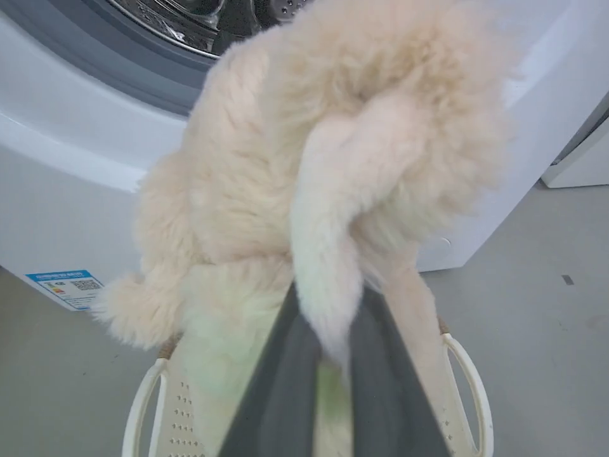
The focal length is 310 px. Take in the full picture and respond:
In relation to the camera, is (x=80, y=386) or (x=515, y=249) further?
(x=515, y=249)

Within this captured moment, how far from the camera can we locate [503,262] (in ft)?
1.792

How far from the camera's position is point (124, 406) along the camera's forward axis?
16.83 inches

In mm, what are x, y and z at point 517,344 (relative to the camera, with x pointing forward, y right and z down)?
(458, 337, 186)

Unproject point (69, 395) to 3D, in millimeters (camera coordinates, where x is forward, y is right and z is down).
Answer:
(436, -310, 221)

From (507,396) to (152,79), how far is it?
565mm

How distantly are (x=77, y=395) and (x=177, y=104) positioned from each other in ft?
1.378

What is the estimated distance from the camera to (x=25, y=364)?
0.462m

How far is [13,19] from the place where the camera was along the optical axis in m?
0.192

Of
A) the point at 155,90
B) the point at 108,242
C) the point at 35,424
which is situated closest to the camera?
the point at 155,90

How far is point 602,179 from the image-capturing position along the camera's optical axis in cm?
62.6

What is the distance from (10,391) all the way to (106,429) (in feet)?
0.504

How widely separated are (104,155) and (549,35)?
1.229ft

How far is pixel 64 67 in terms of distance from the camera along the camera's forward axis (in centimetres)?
22.0

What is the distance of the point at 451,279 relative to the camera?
0.526 meters

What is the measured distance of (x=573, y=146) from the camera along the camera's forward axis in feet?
1.853

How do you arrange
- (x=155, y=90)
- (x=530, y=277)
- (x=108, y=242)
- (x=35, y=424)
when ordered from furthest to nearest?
1. (x=530, y=277)
2. (x=35, y=424)
3. (x=108, y=242)
4. (x=155, y=90)

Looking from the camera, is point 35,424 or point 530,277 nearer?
point 35,424

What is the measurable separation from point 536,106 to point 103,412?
0.603m

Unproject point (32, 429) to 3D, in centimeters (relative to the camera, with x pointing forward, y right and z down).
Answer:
(41.4, -34.4, 25.4)

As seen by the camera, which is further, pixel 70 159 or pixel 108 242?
pixel 108 242

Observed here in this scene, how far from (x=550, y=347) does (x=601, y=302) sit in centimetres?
16.0

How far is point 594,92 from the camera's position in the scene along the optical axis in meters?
0.239
